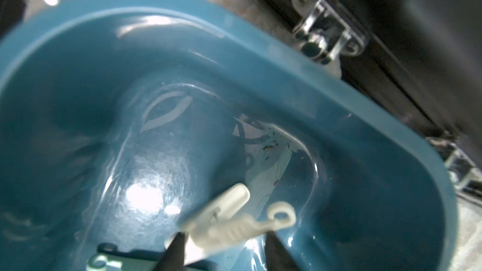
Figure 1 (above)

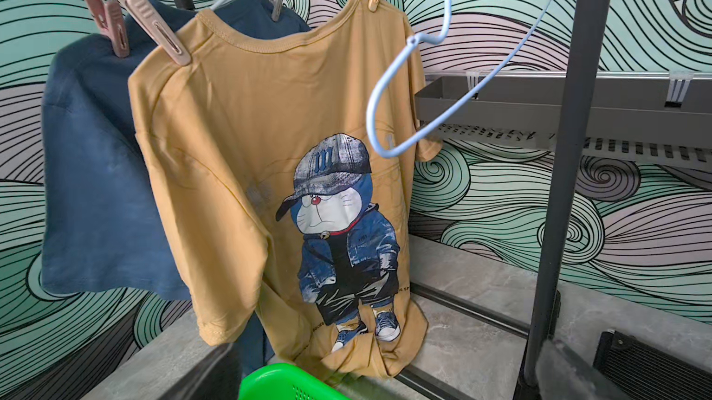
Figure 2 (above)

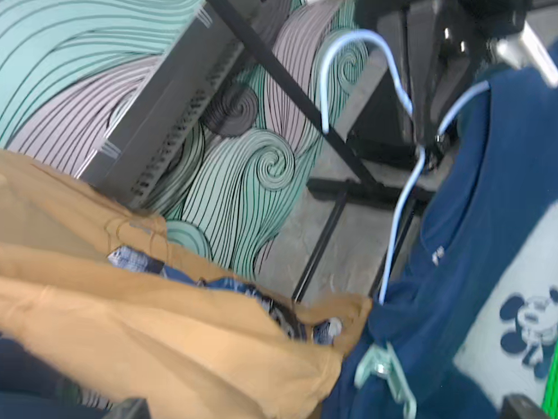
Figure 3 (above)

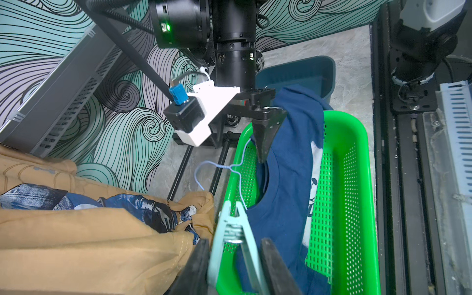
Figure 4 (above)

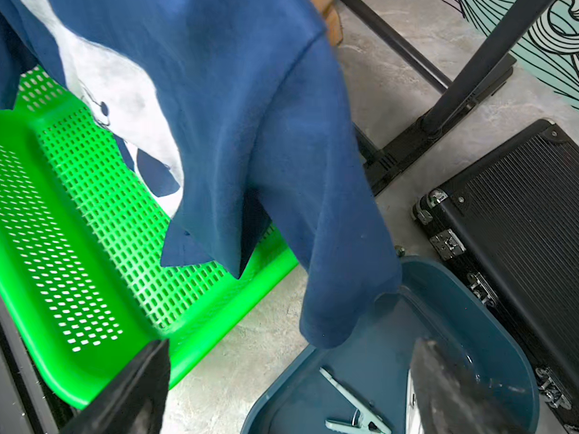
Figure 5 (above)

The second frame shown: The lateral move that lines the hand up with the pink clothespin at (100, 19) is twenty-eight centimetres to the left.
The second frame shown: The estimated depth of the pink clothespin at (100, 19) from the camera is thirty-one centimetres.
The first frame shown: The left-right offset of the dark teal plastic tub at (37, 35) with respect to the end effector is five centimetres to the left.
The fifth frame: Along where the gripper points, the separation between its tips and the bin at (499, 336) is thirteen centimetres.
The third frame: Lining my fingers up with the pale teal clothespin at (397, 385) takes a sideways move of five centimetres to the right.
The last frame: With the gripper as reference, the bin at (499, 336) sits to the right.
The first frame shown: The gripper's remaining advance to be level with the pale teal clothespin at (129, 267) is one centimetre.
